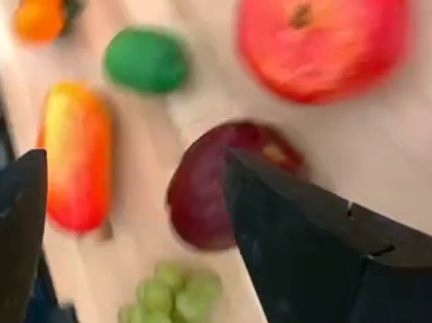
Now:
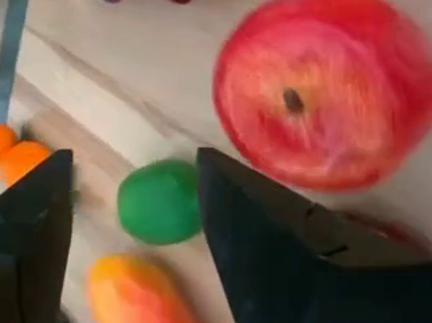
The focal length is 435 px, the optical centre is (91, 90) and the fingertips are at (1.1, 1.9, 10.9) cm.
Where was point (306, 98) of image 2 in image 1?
[313, 19]
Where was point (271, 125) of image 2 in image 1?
[273, 27]
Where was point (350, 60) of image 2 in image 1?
[359, 9]
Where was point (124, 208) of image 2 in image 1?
[111, 54]
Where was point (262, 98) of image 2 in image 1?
[280, 5]
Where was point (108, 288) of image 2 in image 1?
[61, 103]
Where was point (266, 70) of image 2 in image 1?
out of view
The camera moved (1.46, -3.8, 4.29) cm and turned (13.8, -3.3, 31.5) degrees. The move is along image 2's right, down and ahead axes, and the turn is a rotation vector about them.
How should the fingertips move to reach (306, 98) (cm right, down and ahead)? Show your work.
Same point in image 1: (313, 19)
Lens distortion: small
Without the rotation = (313, 19) rotated by (-13.8, 3.3, -31.5) degrees = (292, 8)
Parallax in y = 8 − 98 = -90 px
Pixels from centre = 8 − 90 = -82 px
Depth = (focal length × move down − pixels from centre × move ahead) ÷ parallax = (435 × (-3.8) − (-82) × 4.29) ÷ (-90) = (-1653 − (-351.78)) ÷ (-90) = -1301.22 ÷ (-90) = 14.5 cm
Right of the camera = (x − centre x) × depth ÷ focal length = (306 − 91) × 14.5 ÷ 435 = 7.2 cm
Down from the camera = (y − centre y) × depth ÷ focal length = (98 − 90) × 14.5 ÷ 435 = 0.3 cm
Offset = (right, down, depth) − fingertips = (7.2, 0.3, 14.5) − (1.1, 1.9, 10.9) = (6.1, -1.6, 3.6) cm
Between the fingers? no
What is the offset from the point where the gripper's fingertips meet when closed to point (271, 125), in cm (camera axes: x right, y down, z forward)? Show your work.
Same point in image 1: (273, 27)
Lens distortion: small
Without the rotation = (273, 27) rotated by (-13.8, 3.3, -31.5) degrees = (264, 35)
Parallax in y = 35 − 125 = -90 px
Pixels from centre = 35 − 90 = -55 px
Depth = (focal length × move down − pixels from centre × move ahead) ÷ parallax = (435 × (-3.8) − (-55) × 4.29) ÷ (-90) = (-1653 − (-235.95)) ÷ (-90) = -1417.05 ÷ (-90) = 15.7 cm
Right of the camera = (x − centre x) × depth ÷ focal length = (271 − 91) × 15.7 ÷ 435 = 6.5 cm
Down from the camera = (y − centre y) × depth ÷ focal length = (125 − 90) × 15.7 ÷ 435 = 1.3 cm
Offset = (right, down, depth) − fingertips = (6.5, 1.3, 15.7) − (1.1, 1.9, 10.9) = (5.4, -0.6, 4.8) cm
Between the fingers? no
